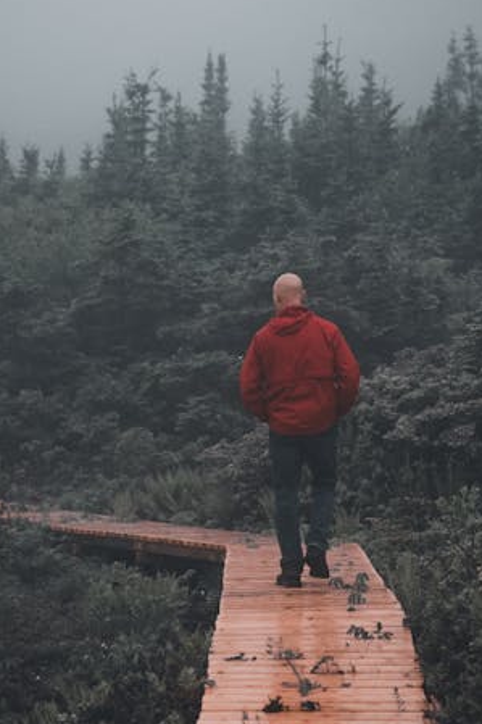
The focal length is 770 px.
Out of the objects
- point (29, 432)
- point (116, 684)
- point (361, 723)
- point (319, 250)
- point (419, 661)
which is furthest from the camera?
point (319, 250)

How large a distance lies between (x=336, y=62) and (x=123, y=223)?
1624 inches

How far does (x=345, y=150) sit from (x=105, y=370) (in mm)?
18646

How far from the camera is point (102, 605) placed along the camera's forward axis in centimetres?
913

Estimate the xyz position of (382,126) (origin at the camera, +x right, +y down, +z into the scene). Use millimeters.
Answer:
(6908, -11448, 37547)

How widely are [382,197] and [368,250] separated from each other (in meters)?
12.0

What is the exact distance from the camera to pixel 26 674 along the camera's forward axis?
7.62 meters

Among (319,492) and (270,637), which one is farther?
(319,492)

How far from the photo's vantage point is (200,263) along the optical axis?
73.7 feet

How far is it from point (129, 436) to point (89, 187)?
21622 millimetres

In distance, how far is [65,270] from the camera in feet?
79.5

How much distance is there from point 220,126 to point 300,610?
52376mm

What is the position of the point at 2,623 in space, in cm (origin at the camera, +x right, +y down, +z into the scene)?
(-266, 291, 863)

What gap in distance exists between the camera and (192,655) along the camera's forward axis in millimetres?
7134

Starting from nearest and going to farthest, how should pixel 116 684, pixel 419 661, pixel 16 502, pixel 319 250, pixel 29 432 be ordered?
pixel 419 661
pixel 116 684
pixel 16 502
pixel 29 432
pixel 319 250

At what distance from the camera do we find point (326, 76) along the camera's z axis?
60219mm

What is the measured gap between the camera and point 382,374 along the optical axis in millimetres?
14181

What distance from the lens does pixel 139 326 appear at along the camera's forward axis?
20.6 m

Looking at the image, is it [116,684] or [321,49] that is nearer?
[116,684]

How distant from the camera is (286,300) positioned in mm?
7235

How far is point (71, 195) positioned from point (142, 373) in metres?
20.3

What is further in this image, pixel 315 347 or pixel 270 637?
pixel 315 347

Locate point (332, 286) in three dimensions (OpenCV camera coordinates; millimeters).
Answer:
(2264, -1864, 18964)
